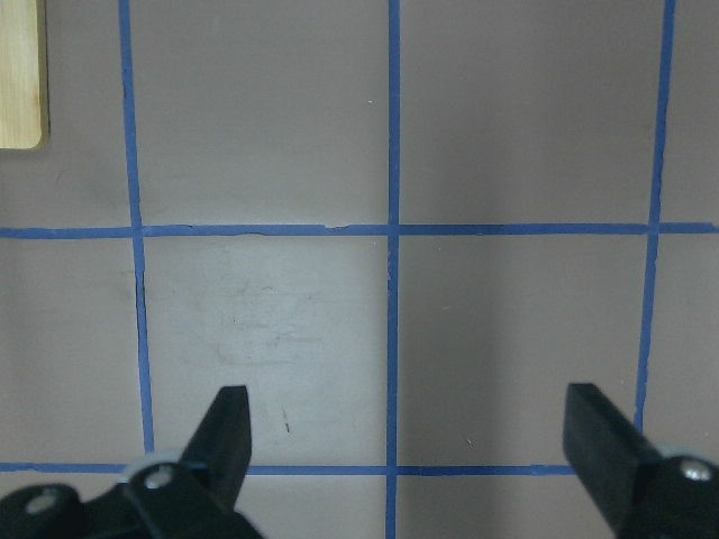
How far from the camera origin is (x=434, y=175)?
479 mm

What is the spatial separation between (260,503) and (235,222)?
0.282 m

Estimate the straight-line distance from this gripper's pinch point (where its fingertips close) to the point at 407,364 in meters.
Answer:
0.351

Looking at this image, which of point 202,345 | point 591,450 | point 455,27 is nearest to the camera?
point 591,450

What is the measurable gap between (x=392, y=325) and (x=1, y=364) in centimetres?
38.3

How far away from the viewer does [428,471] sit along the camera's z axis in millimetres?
520

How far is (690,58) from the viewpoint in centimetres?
46.1

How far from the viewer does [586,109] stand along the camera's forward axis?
46.9 cm

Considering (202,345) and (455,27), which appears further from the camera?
(202,345)

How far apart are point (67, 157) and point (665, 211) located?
0.550 metres

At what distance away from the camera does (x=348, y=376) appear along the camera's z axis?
50.8cm

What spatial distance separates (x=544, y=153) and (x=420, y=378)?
239mm

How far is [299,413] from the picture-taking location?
1.685 ft

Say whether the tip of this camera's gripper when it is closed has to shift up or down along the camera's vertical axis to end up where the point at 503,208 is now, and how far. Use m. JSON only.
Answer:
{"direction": "up", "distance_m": 0.093}

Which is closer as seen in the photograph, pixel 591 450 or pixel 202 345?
pixel 591 450

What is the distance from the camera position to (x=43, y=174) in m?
0.483

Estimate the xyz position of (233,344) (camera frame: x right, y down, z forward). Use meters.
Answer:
(-0.130, 0.074, 0.504)

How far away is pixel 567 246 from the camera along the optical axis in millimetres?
487

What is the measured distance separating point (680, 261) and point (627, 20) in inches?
8.72

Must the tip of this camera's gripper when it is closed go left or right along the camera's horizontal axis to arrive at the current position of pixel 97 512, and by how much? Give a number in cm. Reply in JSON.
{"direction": "left", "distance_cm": 6.2}

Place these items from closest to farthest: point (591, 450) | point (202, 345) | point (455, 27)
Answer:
1. point (591, 450)
2. point (455, 27)
3. point (202, 345)

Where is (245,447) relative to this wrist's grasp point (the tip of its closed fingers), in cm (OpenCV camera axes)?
(-4.4, 0.9, -2.0)

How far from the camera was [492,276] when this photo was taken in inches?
19.36

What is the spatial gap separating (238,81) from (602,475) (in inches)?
17.45

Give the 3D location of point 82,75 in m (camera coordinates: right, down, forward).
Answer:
(-0.257, -0.172, 0.470)

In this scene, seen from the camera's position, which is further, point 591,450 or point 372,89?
point 372,89

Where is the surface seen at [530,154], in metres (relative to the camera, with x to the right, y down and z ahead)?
(0.146, -0.102, 0.475)
